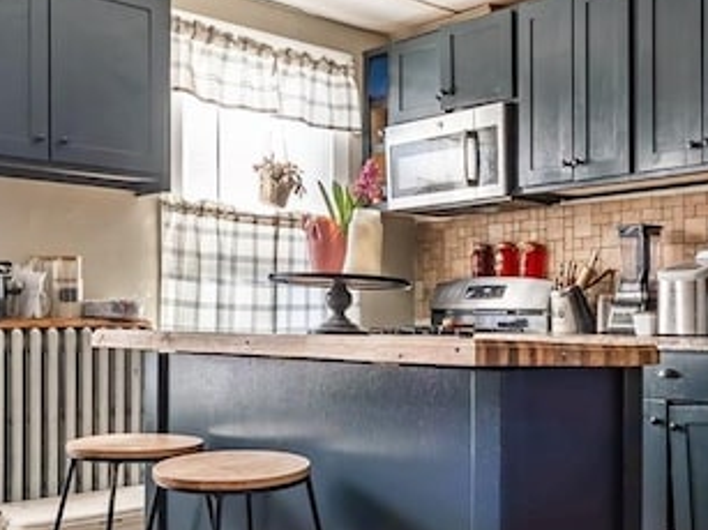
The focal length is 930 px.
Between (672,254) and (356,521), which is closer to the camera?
(356,521)

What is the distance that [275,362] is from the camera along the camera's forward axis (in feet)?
7.68

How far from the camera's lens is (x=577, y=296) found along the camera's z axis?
4015 millimetres

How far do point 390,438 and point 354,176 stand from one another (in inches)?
117

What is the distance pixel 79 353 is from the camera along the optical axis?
143 inches

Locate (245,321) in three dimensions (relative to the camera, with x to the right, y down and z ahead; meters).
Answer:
(-0.49, 0.27, 4.36)

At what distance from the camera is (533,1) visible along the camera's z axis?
13.4ft

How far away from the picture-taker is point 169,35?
396 centimetres

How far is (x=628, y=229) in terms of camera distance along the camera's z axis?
3852 mm

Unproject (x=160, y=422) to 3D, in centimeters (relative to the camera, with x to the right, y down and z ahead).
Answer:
(-56, 46, 275)

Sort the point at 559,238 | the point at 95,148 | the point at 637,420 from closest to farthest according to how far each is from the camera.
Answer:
1. the point at 637,420
2. the point at 95,148
3. the point at 559,238

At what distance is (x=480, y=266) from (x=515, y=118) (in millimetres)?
798

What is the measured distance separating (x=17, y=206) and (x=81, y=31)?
72cm

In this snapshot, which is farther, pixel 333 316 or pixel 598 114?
pixel 598 114

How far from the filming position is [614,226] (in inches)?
163

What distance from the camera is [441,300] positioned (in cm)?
458

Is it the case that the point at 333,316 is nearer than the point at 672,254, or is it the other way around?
the point at 333,316

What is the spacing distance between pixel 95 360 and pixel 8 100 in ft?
3.26

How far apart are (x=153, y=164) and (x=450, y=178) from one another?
1.32 m

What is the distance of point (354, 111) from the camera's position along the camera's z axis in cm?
482

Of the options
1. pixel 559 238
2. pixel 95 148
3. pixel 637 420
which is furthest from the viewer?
pixel 559 238

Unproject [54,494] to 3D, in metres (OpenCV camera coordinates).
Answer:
(-1.12, 0.86, 3.54)

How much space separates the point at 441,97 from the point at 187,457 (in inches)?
111
